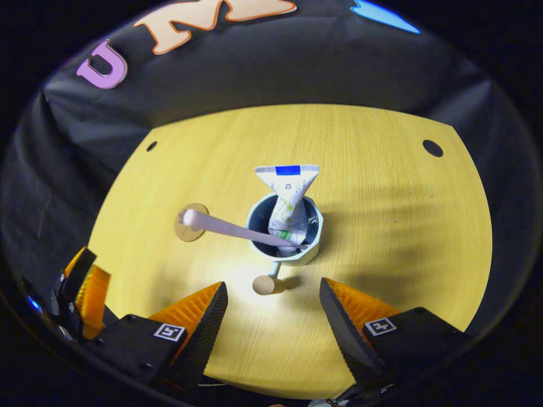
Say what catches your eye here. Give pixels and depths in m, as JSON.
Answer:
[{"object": "cup", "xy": [287, 240], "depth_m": 0.187}, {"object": "desk", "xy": [406, 237], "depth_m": 0.215}]

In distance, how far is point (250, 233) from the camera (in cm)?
13.9

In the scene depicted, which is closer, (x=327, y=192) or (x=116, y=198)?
(x=327, y=192)

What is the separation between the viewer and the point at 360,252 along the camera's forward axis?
0.228m

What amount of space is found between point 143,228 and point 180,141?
0.315 metres

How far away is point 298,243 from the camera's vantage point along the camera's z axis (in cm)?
19.1

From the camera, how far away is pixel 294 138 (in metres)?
0.367

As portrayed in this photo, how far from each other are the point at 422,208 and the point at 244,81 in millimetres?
504

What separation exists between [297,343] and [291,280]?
116mm

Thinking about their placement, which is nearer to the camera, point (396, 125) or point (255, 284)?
point (255, 284)

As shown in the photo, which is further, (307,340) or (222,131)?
(222,131)

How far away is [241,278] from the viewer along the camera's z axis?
253 millimetres

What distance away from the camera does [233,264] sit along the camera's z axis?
10.57 inches

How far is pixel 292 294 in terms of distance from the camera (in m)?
0.225

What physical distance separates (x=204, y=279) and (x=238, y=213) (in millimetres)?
143

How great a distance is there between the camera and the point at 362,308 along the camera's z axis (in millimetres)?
85

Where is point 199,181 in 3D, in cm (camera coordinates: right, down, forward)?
(-15.8, -5.7, 37.5)

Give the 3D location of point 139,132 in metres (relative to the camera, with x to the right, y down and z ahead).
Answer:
(-0.550, -0.341, 0.550)
